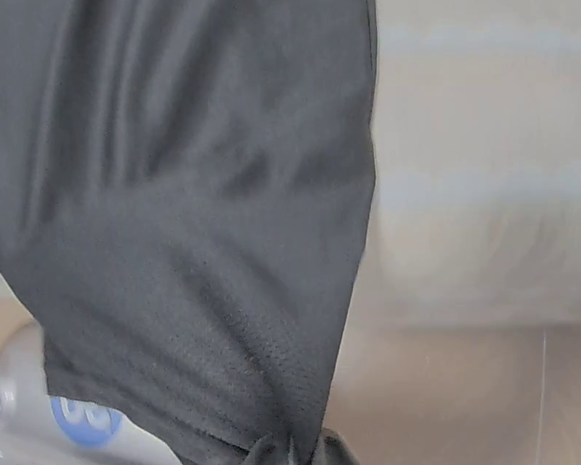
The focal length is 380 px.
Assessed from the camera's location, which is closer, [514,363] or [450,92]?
[450,92]

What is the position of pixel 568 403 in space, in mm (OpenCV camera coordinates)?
(449, 274, 495)

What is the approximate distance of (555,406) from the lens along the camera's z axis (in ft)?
1.64

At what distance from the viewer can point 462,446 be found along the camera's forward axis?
511 mm

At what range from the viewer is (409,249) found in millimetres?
174

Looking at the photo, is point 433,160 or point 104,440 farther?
point 104,440

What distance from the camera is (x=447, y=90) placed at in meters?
0.17

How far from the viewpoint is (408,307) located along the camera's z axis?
0.20 m

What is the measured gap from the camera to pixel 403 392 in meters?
0.54

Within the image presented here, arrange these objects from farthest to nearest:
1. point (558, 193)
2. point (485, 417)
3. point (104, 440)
point (485, 417) → point (104, 440) → point (558, 193)

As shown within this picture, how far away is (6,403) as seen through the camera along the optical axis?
14.08 inches

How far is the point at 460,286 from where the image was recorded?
178 mm

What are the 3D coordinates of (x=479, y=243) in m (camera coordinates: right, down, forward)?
(0.089, 0.005, 0.167)

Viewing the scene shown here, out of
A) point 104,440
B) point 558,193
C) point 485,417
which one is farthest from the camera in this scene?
point 485,417

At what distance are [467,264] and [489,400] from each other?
0.48m

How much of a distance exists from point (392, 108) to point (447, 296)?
9.7 centimetres

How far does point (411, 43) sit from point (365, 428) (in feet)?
1.78

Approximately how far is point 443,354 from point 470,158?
0.47 metres

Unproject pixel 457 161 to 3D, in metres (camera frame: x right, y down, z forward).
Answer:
(0.077, -0.033, 0.165)

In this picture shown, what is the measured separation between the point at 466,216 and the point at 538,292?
69 millimetres

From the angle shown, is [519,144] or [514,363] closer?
[519,144]

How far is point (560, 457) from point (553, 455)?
0.043 ft

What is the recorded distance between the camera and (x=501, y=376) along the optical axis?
20.61 inches
